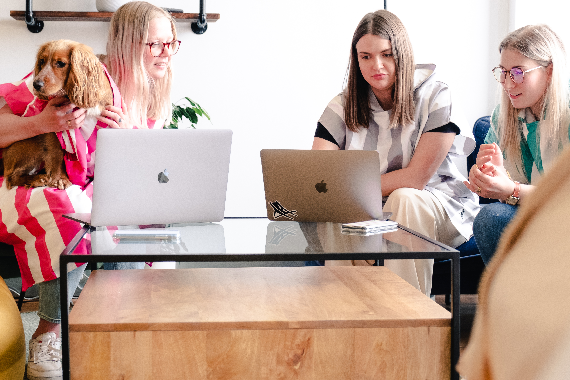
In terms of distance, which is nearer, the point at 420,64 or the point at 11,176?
the point at 11,176

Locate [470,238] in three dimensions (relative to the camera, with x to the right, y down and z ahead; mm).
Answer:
(630, 165, 2127)

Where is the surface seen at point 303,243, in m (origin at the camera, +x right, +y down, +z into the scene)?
(0.04, 0.12, 1.38)

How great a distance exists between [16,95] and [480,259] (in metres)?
1.64

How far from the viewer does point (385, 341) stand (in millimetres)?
1227

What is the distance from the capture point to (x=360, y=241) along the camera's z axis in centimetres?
141

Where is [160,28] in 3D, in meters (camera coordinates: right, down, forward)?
(-0.45, -0.59, 2.21)

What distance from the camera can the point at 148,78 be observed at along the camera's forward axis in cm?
225

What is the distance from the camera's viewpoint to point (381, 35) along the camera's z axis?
7.37 feet

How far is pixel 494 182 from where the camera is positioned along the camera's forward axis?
1.88 meters

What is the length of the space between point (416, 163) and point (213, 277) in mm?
947

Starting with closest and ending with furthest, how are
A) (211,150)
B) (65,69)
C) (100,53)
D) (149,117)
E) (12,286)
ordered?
1. (211,150)
2. (65,69)
3. (149,117)
4. (12,286)
5. (100,53)

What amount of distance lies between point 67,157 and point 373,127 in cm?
111

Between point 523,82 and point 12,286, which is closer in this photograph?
point 523,82

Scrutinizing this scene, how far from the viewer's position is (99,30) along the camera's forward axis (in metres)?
3.19

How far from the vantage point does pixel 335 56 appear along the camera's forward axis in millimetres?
3395

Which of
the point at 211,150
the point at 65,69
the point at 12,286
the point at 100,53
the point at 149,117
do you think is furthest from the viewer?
the point at 100,53

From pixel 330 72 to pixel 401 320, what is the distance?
2356 millimetres

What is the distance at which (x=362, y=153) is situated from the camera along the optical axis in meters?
1.59

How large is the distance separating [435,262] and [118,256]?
1.19m

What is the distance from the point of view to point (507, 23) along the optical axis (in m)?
3.45

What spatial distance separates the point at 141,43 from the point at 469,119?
2.12 metres
